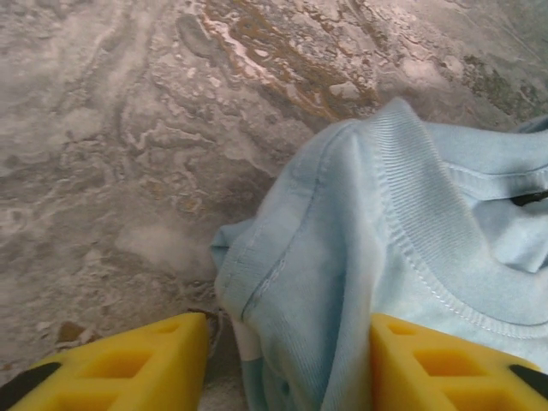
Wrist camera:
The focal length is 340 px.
Input: Which one is farther, camera-wise: the surface at (272, 92) or the t-shirt @ (411, 241)?
Output: The surface at (272, 92).
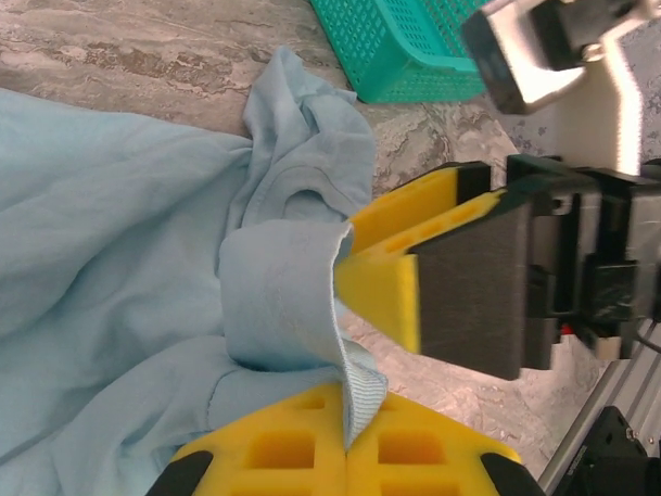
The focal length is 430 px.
Input: Which one is farther, camera-wise: the surface at (625, 161) or the surface at (117, 42)?
Output: The surface at (117, 42).
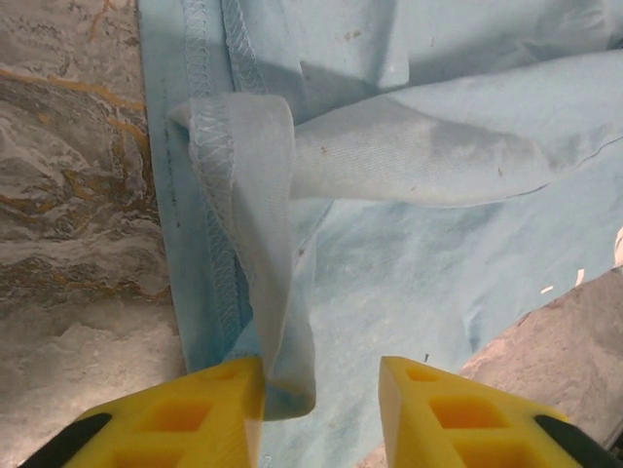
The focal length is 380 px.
Input: Which one is farther, camera-wise: the surface at (402, 340) or the surface at (559, 50)?
Output: The surface at (559, 50).
